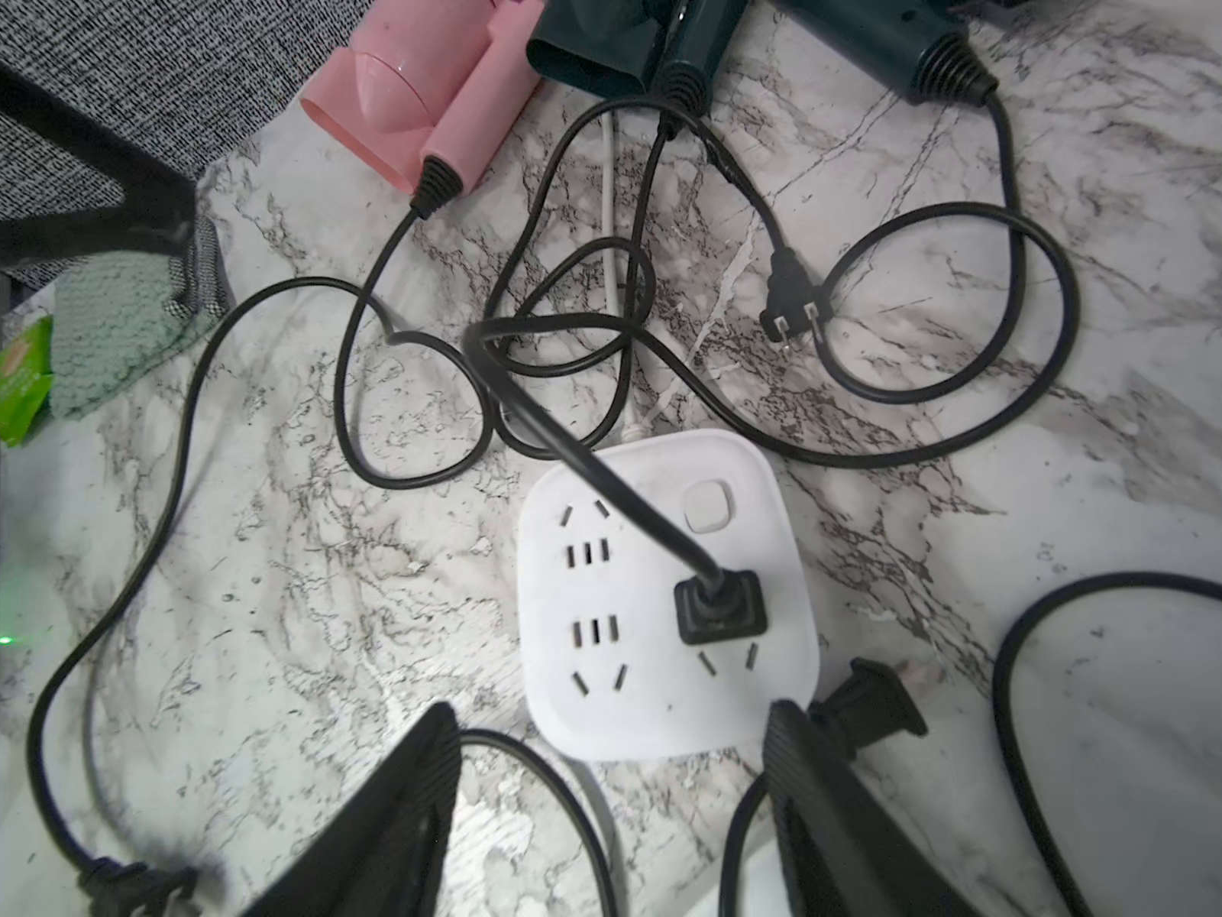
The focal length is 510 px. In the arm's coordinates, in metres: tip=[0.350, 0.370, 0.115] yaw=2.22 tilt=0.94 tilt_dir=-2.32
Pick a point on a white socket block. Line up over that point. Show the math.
White socket block: at (631, 695)
Going straight down, the gripper lands at: (670, 730)
Offset right in the picture ≈ -0.012 m
Offset up in the picture ≈ 0.009 m
Picture right, in the arm's axes = (cos(yaw), sin(yaw)) = (cos(2.22), sin(2.22)) = (-0.605, 0.797)
Picture up, in the arm's axes = (-sin(yaw), cos(yaw)) = (-0.797, -0.605)
Move = offset right · picture right + offset up · picture up = -0.012 · (-0.605, 0.797) + 0.009 · (-0.797, -0.605) = (0.000, -0.015) m
Goal = tip + move = (0.350, 0.370) + (0.000, -0.015) = (0.350, 0.355) m
Length of the move = √(0.000² + (-0.015)²) = 0.015 m
Lined up already (within 0.02 m)? 0.015 < 0.02, so yes
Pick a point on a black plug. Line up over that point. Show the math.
Black plug: at (132, 889)
Going straight down, the gripper lands at: (670, 730)
Offset right in the picture ≈ -0.206 m
Offset up in the picture ≈ -0.052 m
Picture right, in the arm's axes = (cos(yaw), sin(yaw)) = (cos(2.22), sin(2.22)) = (-0.605, 0.797)
Picture up, in the arm's axes = (-sin(yaw), cos(yaw)) = (-0.797, -0.605)
Move = offset right · picture right + offset up · picture up = -0.206 · (-0.605, 0.797) + (-0.052) · (-0.797, -0.605) = (0.166, -0.133) m
Goal = tip + move = (0.350, 0.370) + (0.166, -0.133) = (0.516, 0.237) m
Length of the move = √(0.166² + (-0.133)²) = 0.213 m
Lined up already (within 0.02 m)? 0.213 ≥ 0.02, so no
